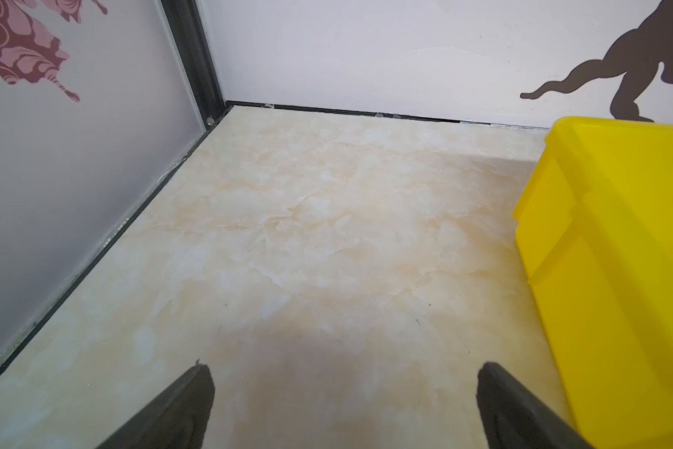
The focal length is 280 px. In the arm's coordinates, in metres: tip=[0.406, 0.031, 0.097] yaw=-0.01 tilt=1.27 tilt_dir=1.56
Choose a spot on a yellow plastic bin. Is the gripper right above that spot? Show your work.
Yellow plastic bin: pixel (627, 213)
Going straight down, the gripper lands at: (339, 445)
Error right in the image ≈ 0.136 m
Error up in the image ≈ 0.064 m
Image right, in the arm's axes = (cos(yaw), sin(yaw)) = (cos(-0.01), sin(-0.01)) = (1.000, -0.010)
Image up, in the arm's axes = (-sin(yaw), cos(yaw)) = (0.010, 1.000)
Move = error right × image right + error up × image up = 0.136 × (1.000, -0.010) + 0.064 × (0.010, 1.000) = (0.137, 0.063) m
Target = tip + move = (0.406, 0.031) + (0.137, 0.063) = (0.543, 0.094) m
Distance to move = √(0.137² + 0.063²) = 0.151 m
Lined up (within 0.02 m)? 0.151 ≥ 0.02, so no
